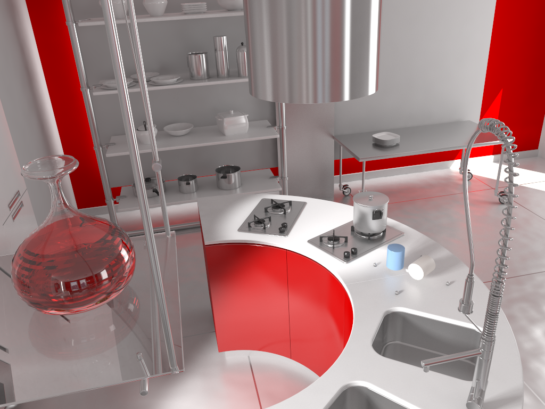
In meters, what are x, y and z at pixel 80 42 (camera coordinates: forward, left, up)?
(4.04, 1.65, 1.38)

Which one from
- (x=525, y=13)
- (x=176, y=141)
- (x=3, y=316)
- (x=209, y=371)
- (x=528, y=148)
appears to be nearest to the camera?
(x=3, y=316)

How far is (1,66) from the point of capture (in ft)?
10.8

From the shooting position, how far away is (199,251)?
13.8 feet

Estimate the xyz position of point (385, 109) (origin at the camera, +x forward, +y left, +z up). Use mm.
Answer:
(4905, -1170, 982)

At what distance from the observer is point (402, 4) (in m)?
4.50

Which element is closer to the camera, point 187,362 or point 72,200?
point 187,362

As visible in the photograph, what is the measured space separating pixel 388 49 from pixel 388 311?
133 inches

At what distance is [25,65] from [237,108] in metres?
1.84

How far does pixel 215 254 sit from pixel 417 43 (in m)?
3.29

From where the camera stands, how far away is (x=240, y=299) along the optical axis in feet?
9.05

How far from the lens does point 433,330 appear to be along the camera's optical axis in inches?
77.3

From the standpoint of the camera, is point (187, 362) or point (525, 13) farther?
point (525, 13)

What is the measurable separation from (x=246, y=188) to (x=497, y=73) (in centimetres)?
323

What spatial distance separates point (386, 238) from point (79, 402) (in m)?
1.99

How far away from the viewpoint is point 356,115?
191 inches

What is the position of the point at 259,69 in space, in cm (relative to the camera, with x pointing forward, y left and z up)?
(215, 6, 61)

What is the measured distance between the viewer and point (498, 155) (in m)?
5.78

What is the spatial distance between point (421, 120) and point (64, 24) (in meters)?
3.63

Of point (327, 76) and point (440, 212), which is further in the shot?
point (440, 212)

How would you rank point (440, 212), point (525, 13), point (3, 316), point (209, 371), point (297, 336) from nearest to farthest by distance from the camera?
point (3, 316) → point (297, 336) → point (209, 371) → point (440, 212) → point (525, 13)

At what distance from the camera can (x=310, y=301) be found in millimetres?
2531

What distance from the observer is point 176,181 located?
4653mm
